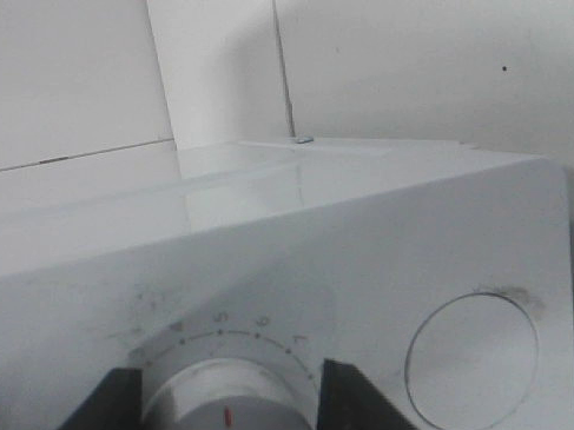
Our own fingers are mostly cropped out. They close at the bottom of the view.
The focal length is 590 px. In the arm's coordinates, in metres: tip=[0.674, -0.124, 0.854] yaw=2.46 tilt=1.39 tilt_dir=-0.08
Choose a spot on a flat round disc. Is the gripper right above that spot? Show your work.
Flat round disc: at (470, 362)
Going straight down, the gripper lands at: (229, 413)
Offset right in the picture ≈ -0.004 m
Offset up in the picture ≈ -0.011 m (measured parallel to the ground, though from here the point appears above the landing spot)
Picture right, in the arm's axes = (cos(yaw), sin(yaw)) = (cos(2.46), sin(2.46)) = (-0.777, 0.630)
Picture up, in the arm's axes = (-sin(yaw), cos(yaw)) = (-0.630, -0.777)
Move = offset right × picture right + offset up × picture up = -0.004 × (-0.777, 0.630) + (-0.011) × (-0.630, -0.777) = (0.010, 0.006) m
New position = tip + move = (0.674, -0.124) + (0.010, 0.006) = (0.684, -0.118) m
Length of the move = √(0.010² + 0.006²) = 0.012 m
Lined up (within 0.02 m)? 0.012 < 0.02, so yes
